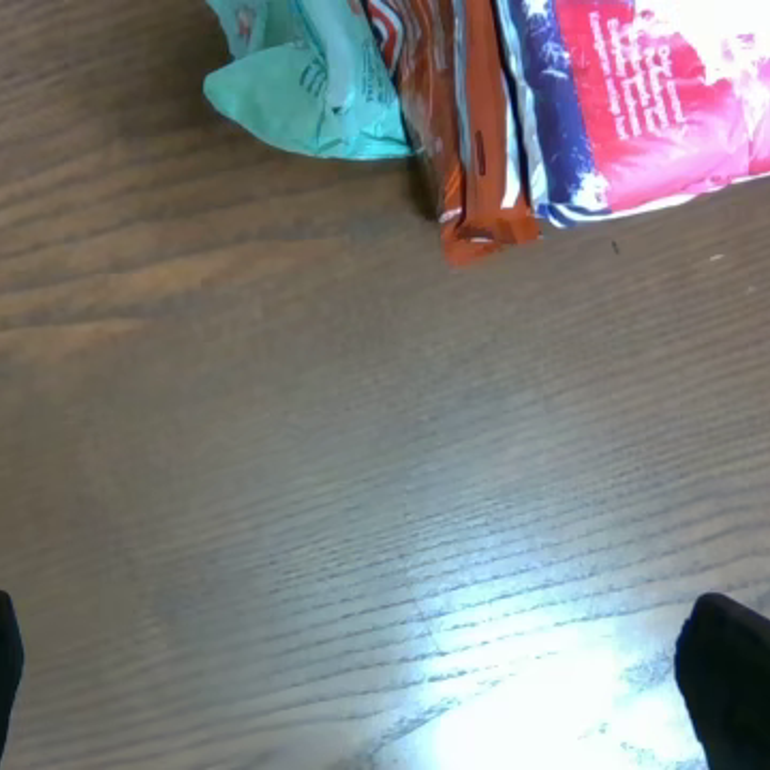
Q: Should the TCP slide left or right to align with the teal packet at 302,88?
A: Easy: left.
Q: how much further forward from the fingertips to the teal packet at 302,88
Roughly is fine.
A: Estimated 173 mm.
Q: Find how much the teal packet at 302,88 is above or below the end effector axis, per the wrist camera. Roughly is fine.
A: 60 mm up.
